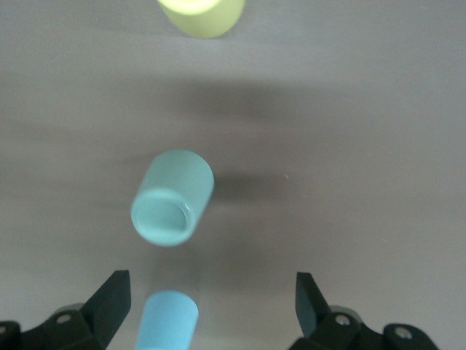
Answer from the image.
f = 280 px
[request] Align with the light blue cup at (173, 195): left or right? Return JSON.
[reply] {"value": "left"}
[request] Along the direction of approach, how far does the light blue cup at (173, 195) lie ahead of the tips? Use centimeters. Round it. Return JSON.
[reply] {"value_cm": 8}
